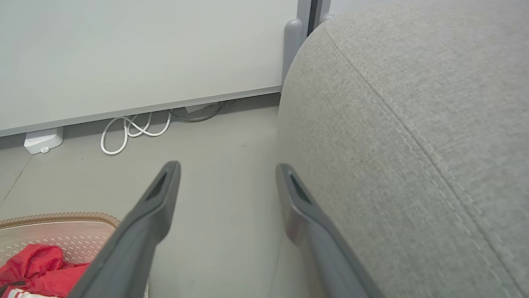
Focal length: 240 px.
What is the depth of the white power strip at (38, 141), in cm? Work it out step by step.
Physical span ≈ 10.2 cm
Edges: (24, 144), (62, 138)
Span in pixels = √((62 - 24)² + (144 - 138)²) = 38 px
Distance = focal length × physical span / span in pixels = 240 × 10.2 / 38 = 64.4 cm
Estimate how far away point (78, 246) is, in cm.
37.8
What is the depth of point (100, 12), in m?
0.462
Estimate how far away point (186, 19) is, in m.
0.493
